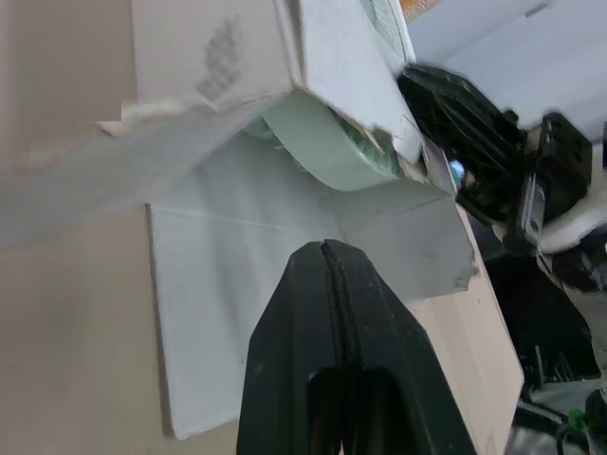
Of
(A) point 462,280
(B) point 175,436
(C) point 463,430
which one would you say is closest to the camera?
(C) point 463,430

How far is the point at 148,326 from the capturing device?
15.0 centimetres

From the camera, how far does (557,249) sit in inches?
7.56

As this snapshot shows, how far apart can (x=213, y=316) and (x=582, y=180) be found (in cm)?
18.7

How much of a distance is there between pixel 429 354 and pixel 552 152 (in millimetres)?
161

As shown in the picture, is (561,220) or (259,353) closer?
(259,353)

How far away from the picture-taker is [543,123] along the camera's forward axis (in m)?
0.186

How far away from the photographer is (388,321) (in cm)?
6.3

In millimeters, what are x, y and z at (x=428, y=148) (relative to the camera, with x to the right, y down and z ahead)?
(61, -39, 183)

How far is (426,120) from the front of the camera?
0.608 ft

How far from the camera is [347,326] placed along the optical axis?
0.062 m

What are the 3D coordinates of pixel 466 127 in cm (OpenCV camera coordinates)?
(7.9, -4.9, 18.1)

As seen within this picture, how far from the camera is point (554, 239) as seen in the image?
7.40 inches

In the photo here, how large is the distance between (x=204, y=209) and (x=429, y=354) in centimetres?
14.7

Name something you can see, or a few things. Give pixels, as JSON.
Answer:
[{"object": "green fan", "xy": [328, 142]}]

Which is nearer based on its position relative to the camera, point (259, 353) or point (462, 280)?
point (259, 353)

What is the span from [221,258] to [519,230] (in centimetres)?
13.9

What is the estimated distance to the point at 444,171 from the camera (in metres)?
0.192
